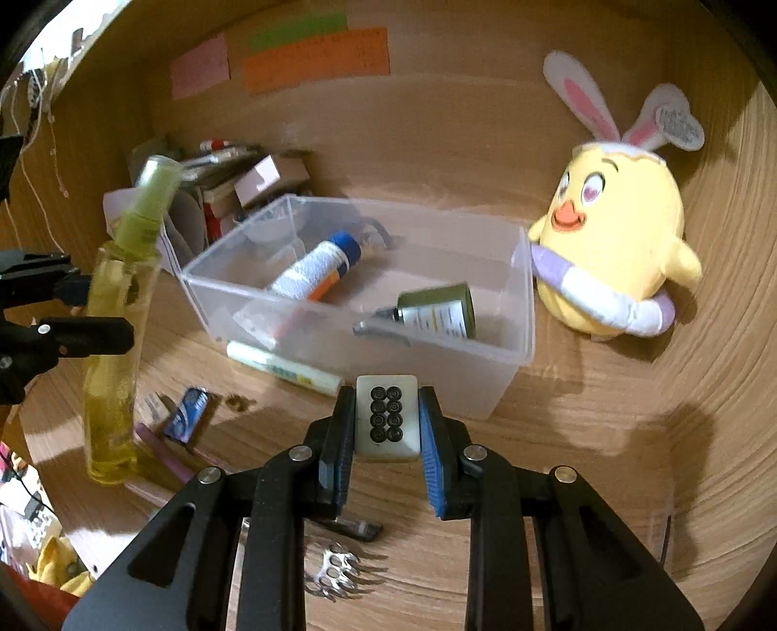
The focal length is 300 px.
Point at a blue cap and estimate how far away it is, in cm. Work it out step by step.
Pixel: (341, 240)
Opposite edges: (335, 233), (358, 260)
Size in pixels = √((358 − 335)² + (260 − 233)²) = 35 px
Physical size ≈ 3.6 cm
Depth = focal length × physical size / size in pixels = 300 × 3.6 / 35 = 30.9 cm
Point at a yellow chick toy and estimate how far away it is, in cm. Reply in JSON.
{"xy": [608, 240], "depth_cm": 16.5}
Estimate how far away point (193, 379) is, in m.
0.221
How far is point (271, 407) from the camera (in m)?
0.204
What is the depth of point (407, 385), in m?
0.115
